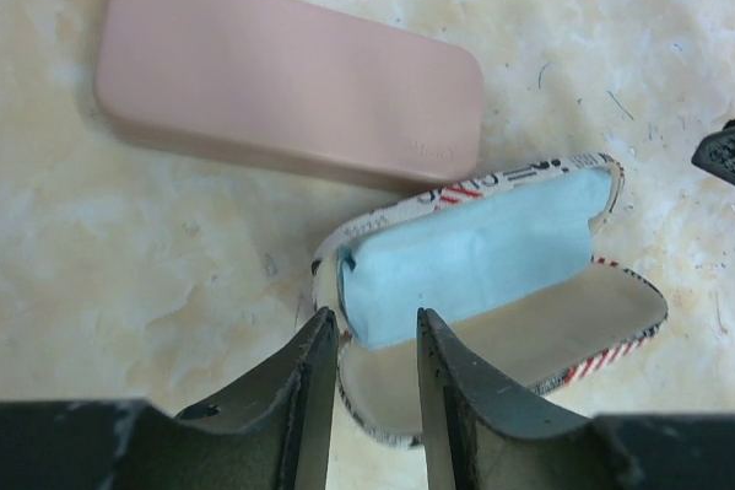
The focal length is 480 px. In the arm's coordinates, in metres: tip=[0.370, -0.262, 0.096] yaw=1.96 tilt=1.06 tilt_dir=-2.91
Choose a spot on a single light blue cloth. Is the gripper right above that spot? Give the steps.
Single light blue cloth: at (466, 260)
Where the gripper would land: (334, 327)
Error right in the image ≈ 0.060 m
Error up in the image ≈ 0.031 m
Image right, in the arm's axes = (cos(yaw), sin(yaw)) = (cos(1.96), sin(1.96)) = (-0.379, 0.925)
Image up, in the arm's axes = (-sin(yaw), cos(yaw)) = (-0.925, -0.379)
Move = error right × image right + error up × image up = 0.060 × (-0.379, 0.925) + 0.031 × (-0.925, -0.379) = (-0.051, 0.044) m
New position = tip + move = (0.370, -0.262) + (-0.051, 0.044) = (0.319, -0.218) m
Length of the move = √((-0.051)² + 0.044²) = 0.067 m
Lined up (within 0.02 m)? 0.067 ≥ 0.02, so no
